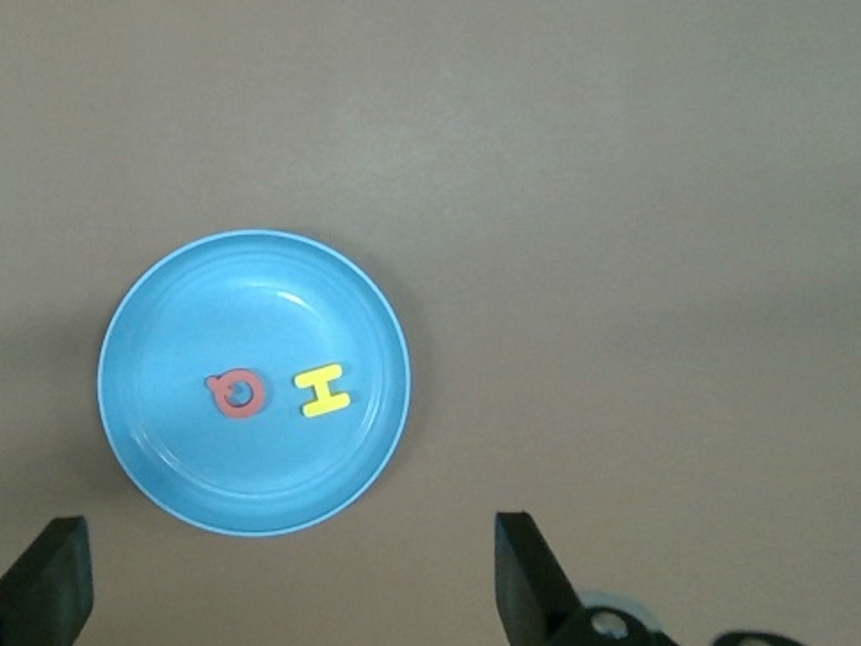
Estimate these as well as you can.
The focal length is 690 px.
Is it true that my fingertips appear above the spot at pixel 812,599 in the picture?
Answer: Yep
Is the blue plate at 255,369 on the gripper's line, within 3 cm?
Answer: Nope
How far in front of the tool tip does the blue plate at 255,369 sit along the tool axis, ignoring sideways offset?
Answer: Approximately 11.4 in
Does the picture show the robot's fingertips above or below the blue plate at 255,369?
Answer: Below
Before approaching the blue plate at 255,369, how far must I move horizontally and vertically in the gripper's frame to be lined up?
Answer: 1.7 in to the left; 1.5 in down
